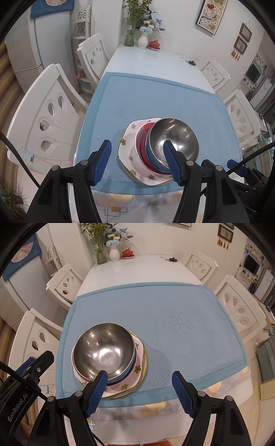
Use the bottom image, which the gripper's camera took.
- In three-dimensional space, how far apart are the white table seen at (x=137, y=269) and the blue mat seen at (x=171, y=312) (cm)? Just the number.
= 44
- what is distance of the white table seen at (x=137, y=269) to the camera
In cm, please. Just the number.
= 57
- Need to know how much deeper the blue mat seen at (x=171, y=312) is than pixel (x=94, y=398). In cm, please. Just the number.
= 29
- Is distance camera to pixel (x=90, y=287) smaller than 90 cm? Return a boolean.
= True
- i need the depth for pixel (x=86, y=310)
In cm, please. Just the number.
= 39
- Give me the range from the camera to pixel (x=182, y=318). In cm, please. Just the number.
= 36
